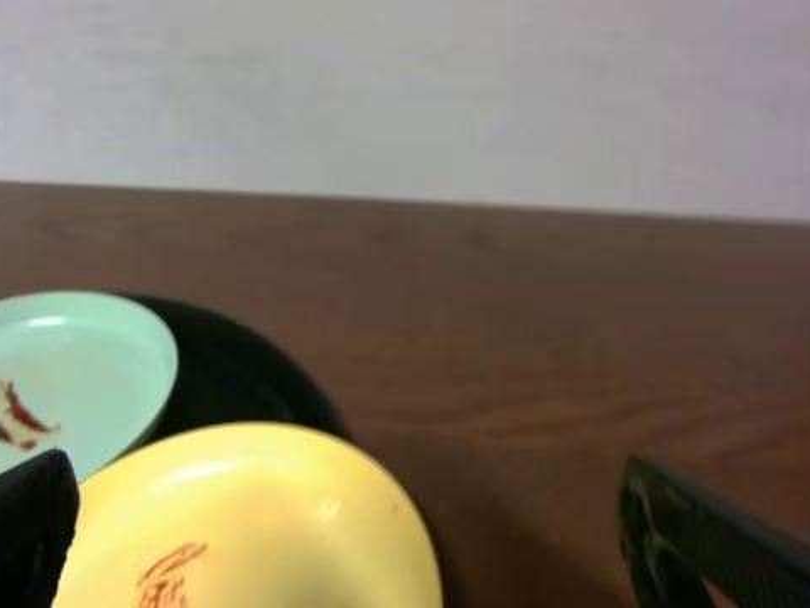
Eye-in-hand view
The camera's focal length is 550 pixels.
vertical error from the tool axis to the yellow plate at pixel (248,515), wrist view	0.121 m down
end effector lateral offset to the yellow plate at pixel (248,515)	0.042 m to the left
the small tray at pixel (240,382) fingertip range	0.258 m
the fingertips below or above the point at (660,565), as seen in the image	above
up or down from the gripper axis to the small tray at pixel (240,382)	down
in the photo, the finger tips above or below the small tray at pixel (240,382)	below
